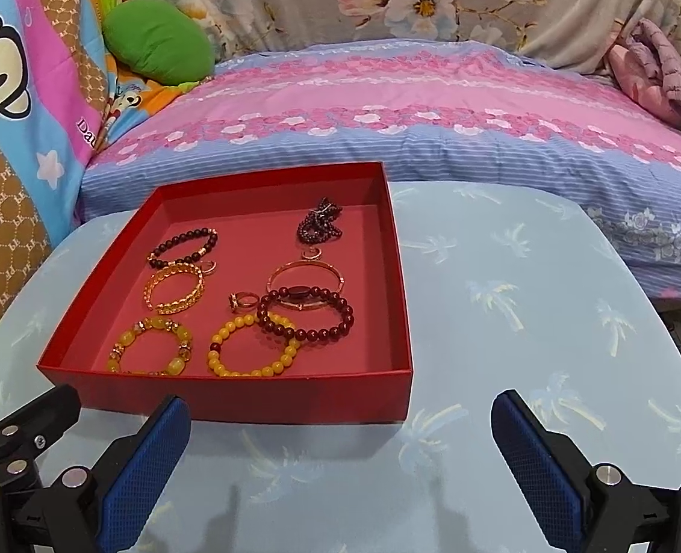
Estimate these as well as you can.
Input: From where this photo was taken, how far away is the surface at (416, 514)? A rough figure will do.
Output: 0.16 metres from the camera.
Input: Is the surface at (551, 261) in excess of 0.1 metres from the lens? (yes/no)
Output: Yes
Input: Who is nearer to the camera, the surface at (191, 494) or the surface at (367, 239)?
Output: The nearer one is the surface at (191, 494).
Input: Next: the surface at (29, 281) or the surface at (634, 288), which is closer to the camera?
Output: That's the surface at (634, 288).
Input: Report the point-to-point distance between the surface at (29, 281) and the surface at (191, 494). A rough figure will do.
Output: ~0.37 metres
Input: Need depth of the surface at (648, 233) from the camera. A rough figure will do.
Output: I'd estimate 0.39 metres.
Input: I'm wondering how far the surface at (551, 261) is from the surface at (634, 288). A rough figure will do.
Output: ~0.09 metres
